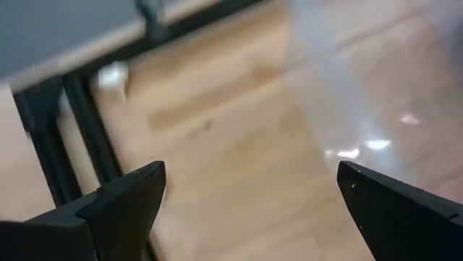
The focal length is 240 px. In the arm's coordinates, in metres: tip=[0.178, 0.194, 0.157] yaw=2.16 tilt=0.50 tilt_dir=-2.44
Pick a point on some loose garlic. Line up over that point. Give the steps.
Loose garlic: pixel (112, 75)
Spot straight below the gripper: (251, 169)
Error right in the image ≈ -0.159 m
Error up in the image ≈ 0.109 m
Image right, in the arm's axes = (cos(yaw), sin(yaw)) = (cos(2.16), sin(2.16)) = (-0.556, 0.831)
Image up, in the arm's axes = (-sin(yaw), cos(yaw)) = (-0.831, -0.556)
Move = error right · image right + error up · image up = -0.159 · (-0.556, 0.831) + 0.109 · (-0.831, -0.556) = (-0.002, -0.193) m
New position = tip + move = (0.178, 0.194) + (-0.002, -0.193) = (0.176, 0.001) m
Distance to move = √((-0.002)² + (-0.193)²) = 0.193 m
Lined up to begin with (within 0.02 m)? 0.193 ≥ 0.02, so no
